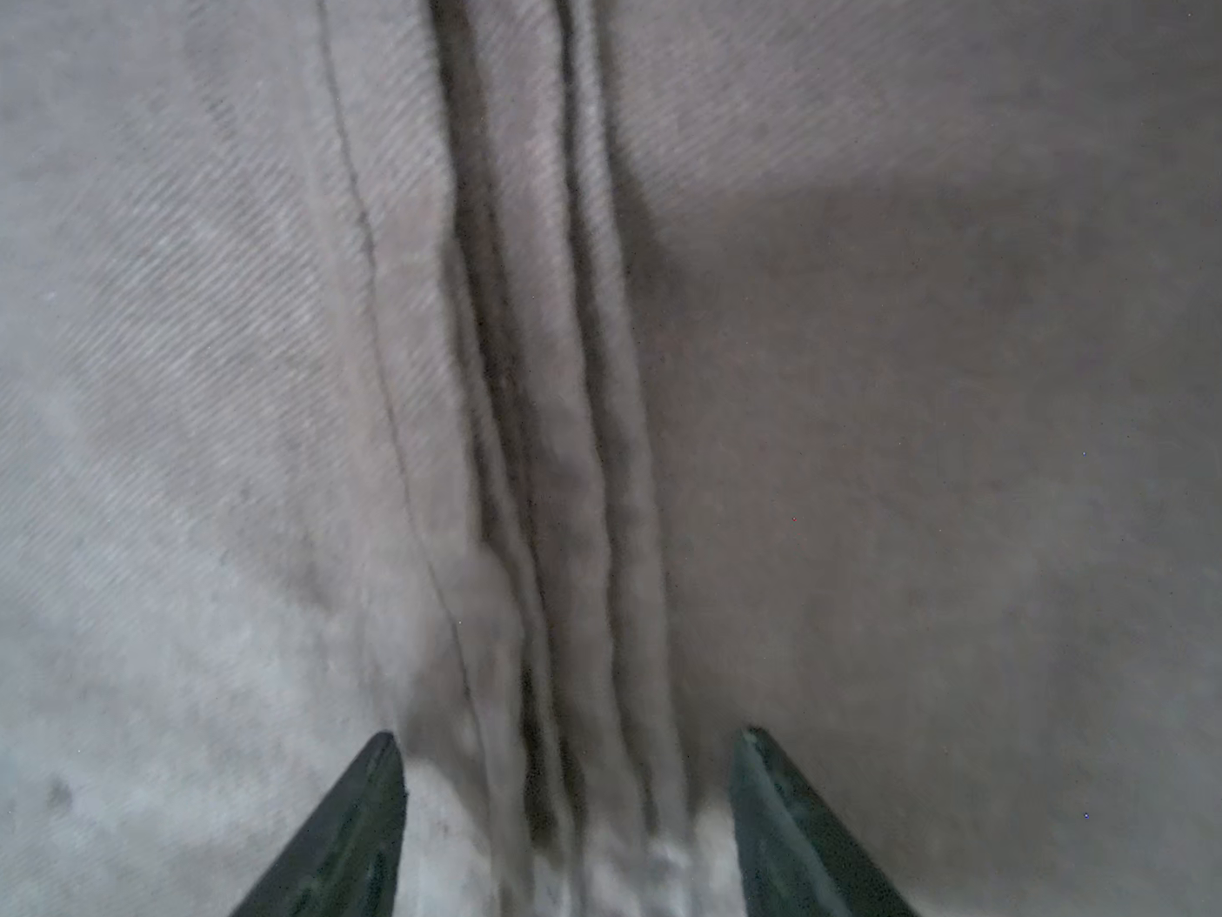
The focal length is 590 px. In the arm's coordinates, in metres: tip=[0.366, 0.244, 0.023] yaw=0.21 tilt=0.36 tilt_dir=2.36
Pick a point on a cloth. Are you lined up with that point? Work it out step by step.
Cloth: pixel (320, 266)
Where the gripper would land: (589, 759)
Error right in the picture ≈ -0.039 m
Error up in the picture ≈ 0.074 m
Picture right, in the arm's axes = (cos(yaw), sin(yaw)) = (cos(0.21), sin(0.21)) = (0.978, 0.208)
Picture up, in the arm's axes = (-sin(yaw), cos(yaw)) = (-0.208, 0.978)
Move = error right × picture right + error up × picture up = -0.039 × (0.978, 0.208) + 0.074 × (-0.208, 0.978) = (-0.054, 0.064) m
New position = tip + move = (0.366, 0.244) + (-0.054, 0.064) = (0.312, 0.308) m
Length of the move = √((-0.054)² + 0.064²) = 0.084 m
Lined up (within 0.02 m)? 0.084 ≥ 0.02, so no
